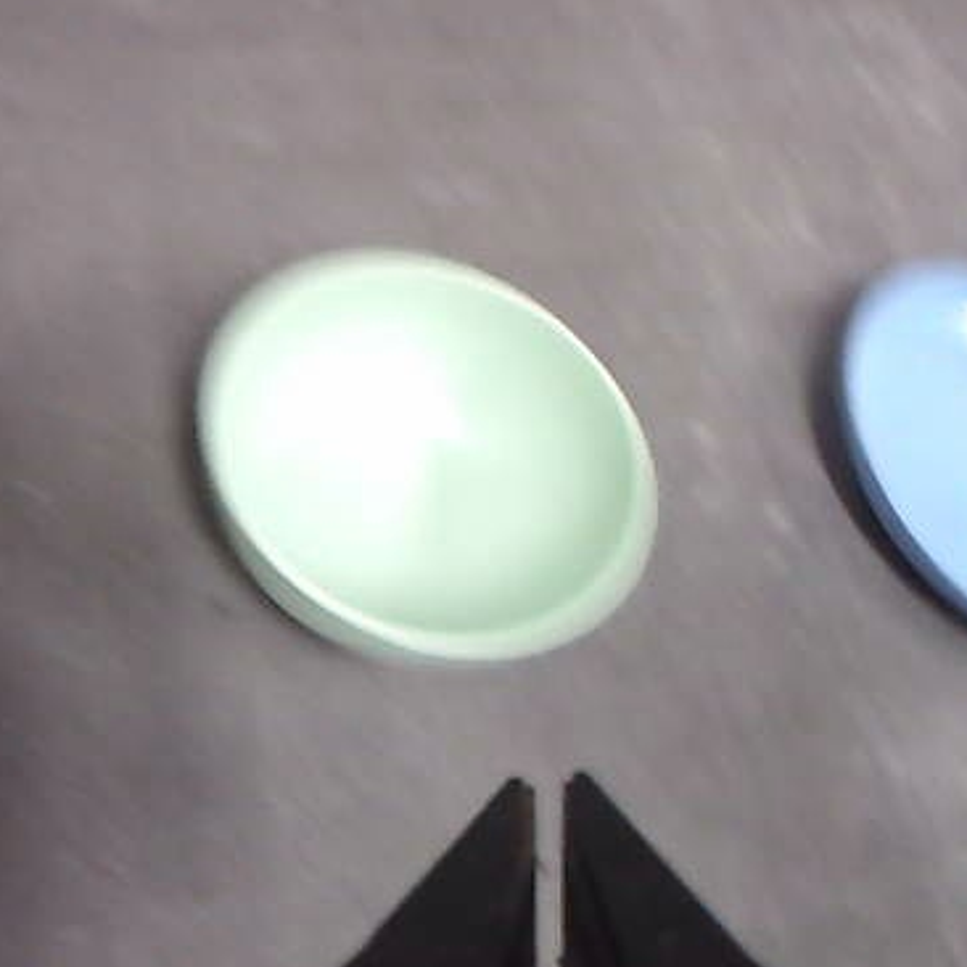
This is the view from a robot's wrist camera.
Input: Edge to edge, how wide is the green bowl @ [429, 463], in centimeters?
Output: 13.9 cm
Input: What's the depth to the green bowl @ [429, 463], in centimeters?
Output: Estimated at 40.4 cm.
